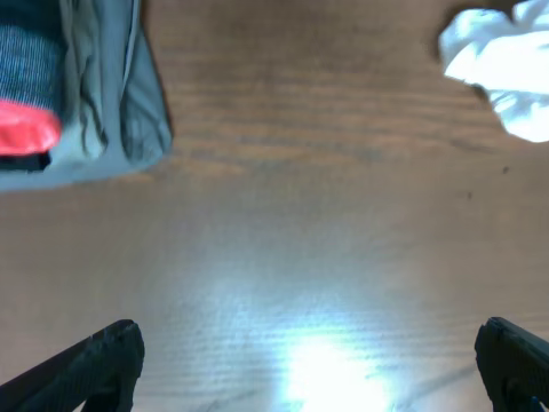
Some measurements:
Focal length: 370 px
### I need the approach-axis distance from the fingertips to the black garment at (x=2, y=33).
The black garment at (x=2, y=33) is 12.3 centimeters ahead.

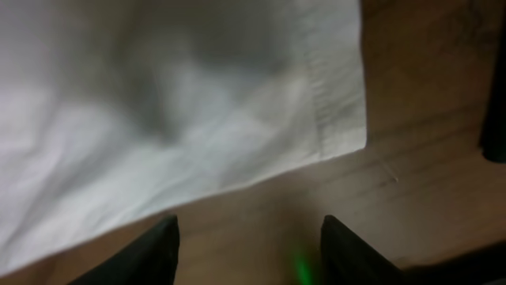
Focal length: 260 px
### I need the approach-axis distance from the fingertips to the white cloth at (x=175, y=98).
The white cloth at (x=175, y=98) is 2.7 centimeters ahead.

